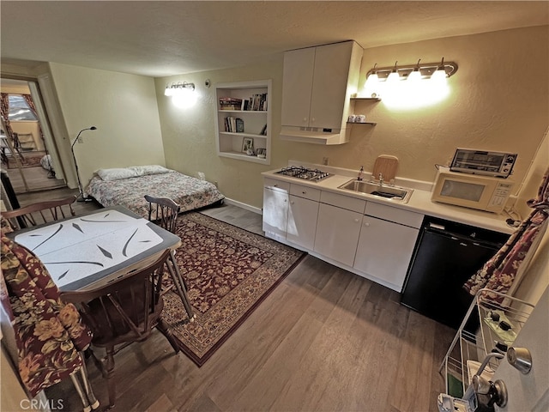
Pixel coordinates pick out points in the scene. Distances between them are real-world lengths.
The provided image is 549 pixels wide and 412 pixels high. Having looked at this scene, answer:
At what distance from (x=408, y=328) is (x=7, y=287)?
7.70 ft

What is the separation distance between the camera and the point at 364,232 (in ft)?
6.97

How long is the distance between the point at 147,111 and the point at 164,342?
4.52 meters

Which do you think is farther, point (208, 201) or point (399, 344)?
point (208, 201)

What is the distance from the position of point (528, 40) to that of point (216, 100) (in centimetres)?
346

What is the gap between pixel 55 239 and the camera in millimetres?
1459

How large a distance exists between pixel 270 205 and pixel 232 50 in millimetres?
1796

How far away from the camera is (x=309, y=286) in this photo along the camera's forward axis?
2.20m

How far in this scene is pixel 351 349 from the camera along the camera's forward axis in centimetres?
161

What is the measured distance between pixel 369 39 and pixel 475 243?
6.23 ft

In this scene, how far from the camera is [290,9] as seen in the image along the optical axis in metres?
1.47

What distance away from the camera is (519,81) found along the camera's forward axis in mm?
1702

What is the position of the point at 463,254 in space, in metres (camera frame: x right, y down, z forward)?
(1.39, 0.36, 1.63)

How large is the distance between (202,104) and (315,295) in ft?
11.6

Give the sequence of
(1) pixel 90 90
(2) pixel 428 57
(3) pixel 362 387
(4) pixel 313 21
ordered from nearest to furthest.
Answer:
(3) pixel 362 387
(4) pixel 313 21
(2) pixel 428 57
(1) pixel 90 90

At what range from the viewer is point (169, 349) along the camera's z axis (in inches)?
61.5

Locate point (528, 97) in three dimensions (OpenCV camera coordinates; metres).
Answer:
(1.95, -0.83, 1.69)

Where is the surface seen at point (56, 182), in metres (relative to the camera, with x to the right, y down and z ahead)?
(-4.72, -0.51, 4.78)

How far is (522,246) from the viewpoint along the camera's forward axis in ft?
4.04

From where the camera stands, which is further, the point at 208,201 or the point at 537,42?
the point at 208,201

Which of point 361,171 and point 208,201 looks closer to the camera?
point 361,171

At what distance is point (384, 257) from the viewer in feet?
6.79

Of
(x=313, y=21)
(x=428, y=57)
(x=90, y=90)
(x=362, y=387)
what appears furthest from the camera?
(x=90, y=90)
